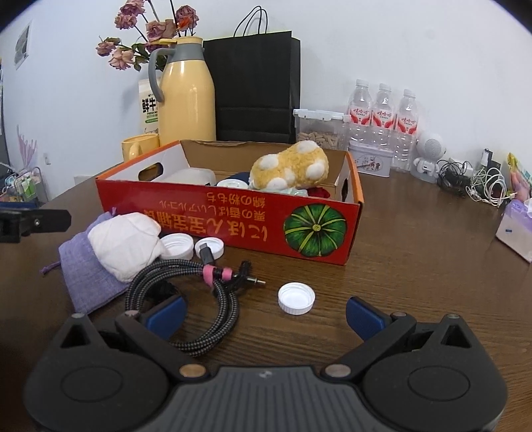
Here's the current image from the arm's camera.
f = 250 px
Edge to edge, how wide is the white round cap near (296,296)?
Options: 1.7 cm | 3.0 cm | 0.9 cm | 0.5 cm

3.0 cm

What is the real-world size of the yellow plush toy at its longest?
Options: 23.3 cm | 37.1 cm | 9.2 cm | 14.7 cm

9.2 cm

distance camera the cardboard box near (300,227)
Options: 50.6 cm | 4.8 cm | 23.0 cm | 10.5 cm

23.0 cm

